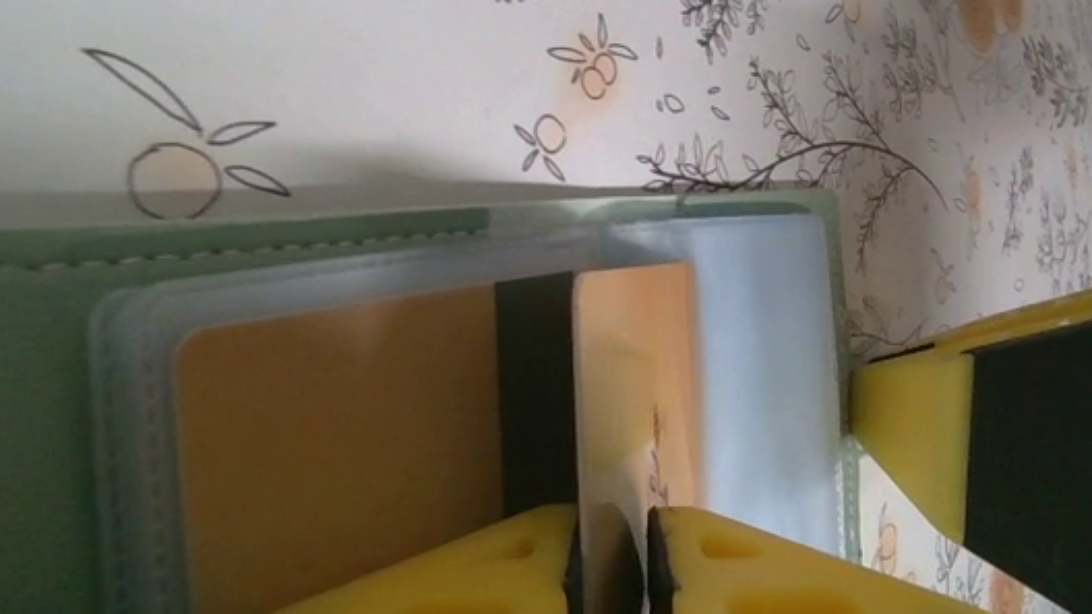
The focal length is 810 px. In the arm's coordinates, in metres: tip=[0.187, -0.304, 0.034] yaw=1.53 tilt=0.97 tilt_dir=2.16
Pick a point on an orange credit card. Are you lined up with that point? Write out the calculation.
Orange credit card: at (635, 371)
Spot straight below the gripper: (620, 542)
Offset right in the picture ≈ 0.004 m
Offset up in the picture ≈ 0.019 m
Picture right, in the arm's axes = (cos(yaw), sin(yaw)) = (cos(1.53), sin(1.53)) = (0.041, 0.999)
Picture up, in the arm's axes = (-sin(yaw), cos(yaw)) = (-0.999, 0.041)
Move = offset right × picture right + offset up × picture up = 0.004 × (0.041, 0.999) + 0.019 × (-0.999, 0.041) = (-0.019, 0.005) m
New position = tip + move = (0.187, -0.304) + (-0.019, 0.005) = (0.168, -0.299) m
Length of the move = √((-0.019)² + 0.005²) = 0.01965 m
Lined up (within 0.02 m)? 0.01965 < 0.02, so yes
